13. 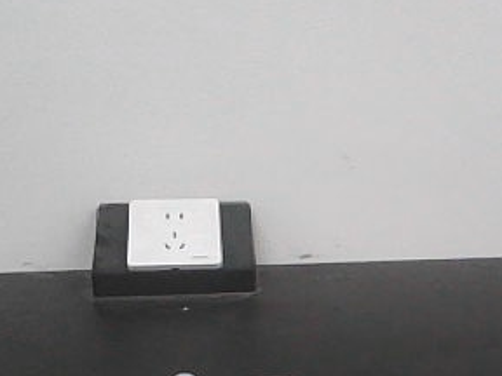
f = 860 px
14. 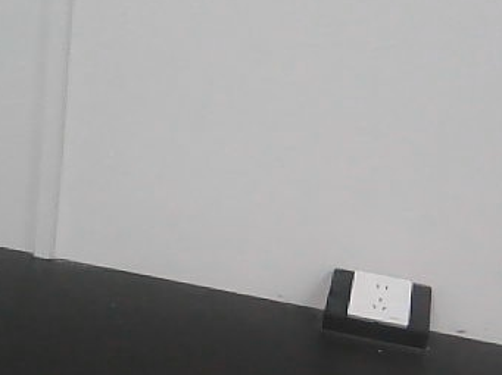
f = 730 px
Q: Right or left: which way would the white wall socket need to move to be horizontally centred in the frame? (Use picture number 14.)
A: Left.
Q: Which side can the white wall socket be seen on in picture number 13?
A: Left.
